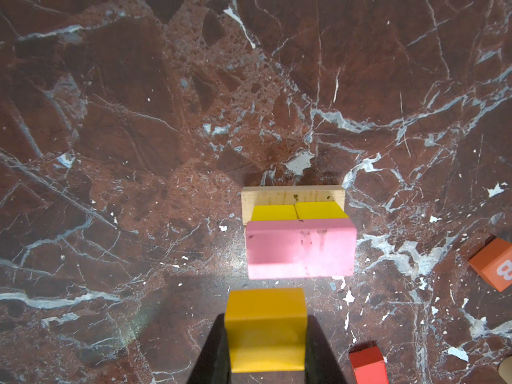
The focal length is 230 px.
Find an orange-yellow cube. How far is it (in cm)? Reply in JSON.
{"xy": [266, 328], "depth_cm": 8.3}
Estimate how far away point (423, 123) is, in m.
0.164
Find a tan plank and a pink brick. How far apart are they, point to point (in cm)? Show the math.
Tan plank: at (291, 193), depth ≈ 16.3 cm
Pink brick: at (300, 250), depth ≈ 12.4 cm
Difference in the image plane ≈ 3.0 cm
Depth difference = 16.3 - 12.4 = 3.9 cm
Distance = sqrt(difference in the image plane^2 + depth difference^2) = sqrt(3.0^2 + 3.9^2) = 4.9 cm
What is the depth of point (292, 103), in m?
0.159
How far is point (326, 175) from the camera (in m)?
0.174
